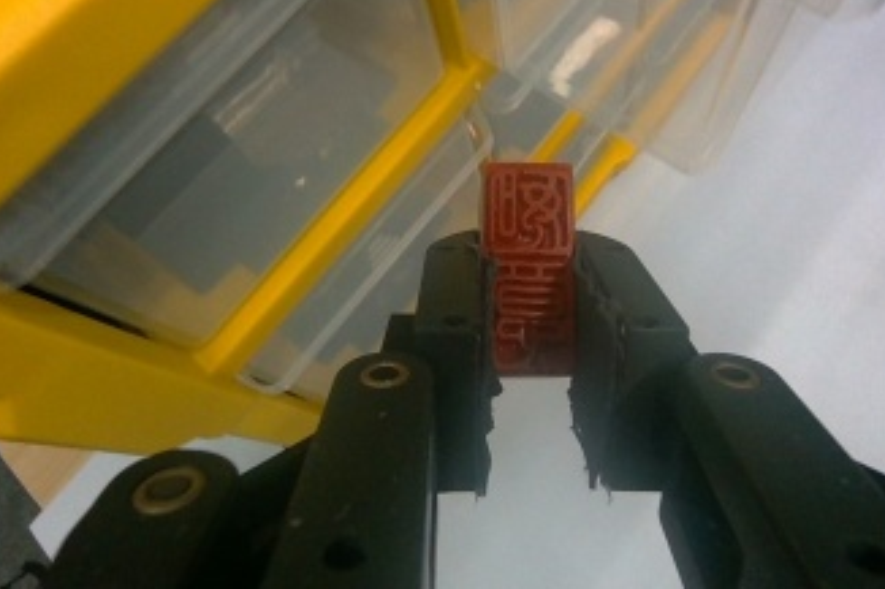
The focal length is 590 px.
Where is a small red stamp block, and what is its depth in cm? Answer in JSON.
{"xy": [525, 264], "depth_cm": 10.6}
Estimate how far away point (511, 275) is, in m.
0.10
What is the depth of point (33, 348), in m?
0.11
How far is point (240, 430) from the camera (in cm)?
19.1
